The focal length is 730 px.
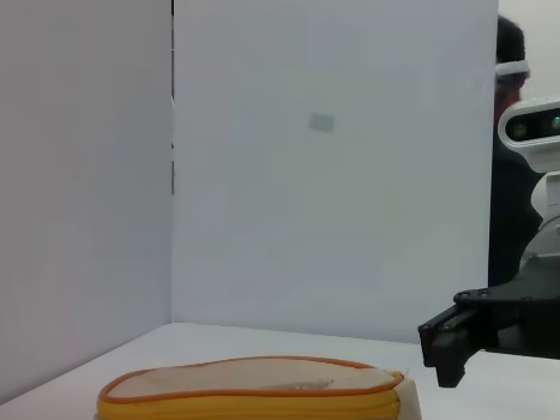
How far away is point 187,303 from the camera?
99.6cm

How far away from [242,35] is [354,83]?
0.16 meters

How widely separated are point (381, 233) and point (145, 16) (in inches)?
15.74

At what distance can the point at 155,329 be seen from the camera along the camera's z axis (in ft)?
3.14

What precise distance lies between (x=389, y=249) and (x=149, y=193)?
311 millimetres

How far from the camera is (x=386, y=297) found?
91.0 centimetres

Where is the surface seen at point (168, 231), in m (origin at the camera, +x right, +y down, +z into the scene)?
(-0.150, 0.028, 0.987)

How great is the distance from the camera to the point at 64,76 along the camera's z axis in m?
0.77

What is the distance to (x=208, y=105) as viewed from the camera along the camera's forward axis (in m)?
0.97

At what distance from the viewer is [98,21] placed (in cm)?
82.5

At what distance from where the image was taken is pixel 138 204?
2.983 feet

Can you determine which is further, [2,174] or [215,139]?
[215,139]

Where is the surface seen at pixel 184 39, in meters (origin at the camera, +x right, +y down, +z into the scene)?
(-0.127, -0.226, 0.971)

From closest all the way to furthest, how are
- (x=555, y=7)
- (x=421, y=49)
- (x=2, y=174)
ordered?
(x=2, y=174) < (x=421, y=49) < (x=555, y=7)

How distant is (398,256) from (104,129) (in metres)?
0.38

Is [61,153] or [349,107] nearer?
[61,153]

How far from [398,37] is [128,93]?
0.33 m

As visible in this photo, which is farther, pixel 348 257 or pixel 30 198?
pixel 348 257

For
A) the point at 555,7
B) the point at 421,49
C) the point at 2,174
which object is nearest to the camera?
the point at 2,174

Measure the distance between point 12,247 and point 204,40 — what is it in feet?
1.31

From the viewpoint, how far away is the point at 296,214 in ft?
3.08

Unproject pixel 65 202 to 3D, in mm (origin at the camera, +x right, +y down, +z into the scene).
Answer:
(-224, -8, 771)

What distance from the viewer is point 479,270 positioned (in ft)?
2.87
